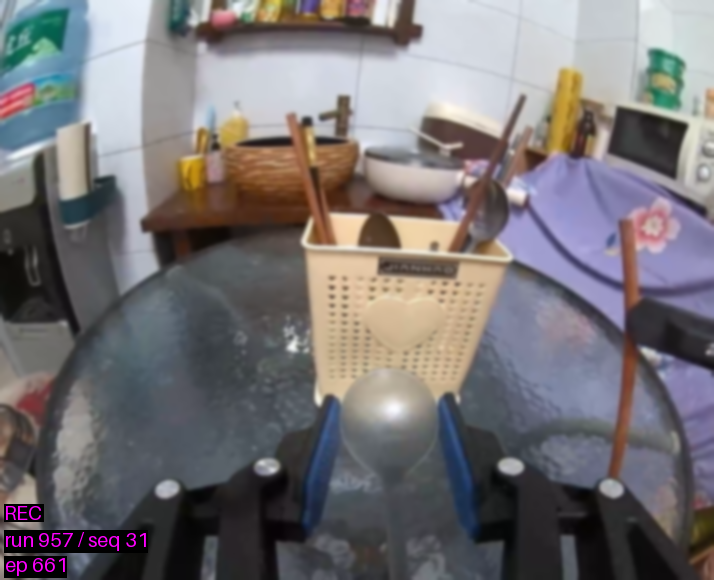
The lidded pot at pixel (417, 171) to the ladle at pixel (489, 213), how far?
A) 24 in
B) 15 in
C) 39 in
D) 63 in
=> A
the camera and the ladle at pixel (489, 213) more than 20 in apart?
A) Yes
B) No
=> B
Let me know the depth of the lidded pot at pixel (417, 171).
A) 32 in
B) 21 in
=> A
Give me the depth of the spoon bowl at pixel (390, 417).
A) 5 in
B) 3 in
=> A
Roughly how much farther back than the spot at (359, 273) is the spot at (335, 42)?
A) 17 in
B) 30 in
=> B
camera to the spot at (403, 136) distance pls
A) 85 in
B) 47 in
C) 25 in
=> B
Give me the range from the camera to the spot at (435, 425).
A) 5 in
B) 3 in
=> A
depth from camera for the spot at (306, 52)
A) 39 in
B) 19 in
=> A
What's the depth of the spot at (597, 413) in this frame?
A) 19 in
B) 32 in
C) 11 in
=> C
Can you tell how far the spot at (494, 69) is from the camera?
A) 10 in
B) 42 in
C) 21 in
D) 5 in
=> B
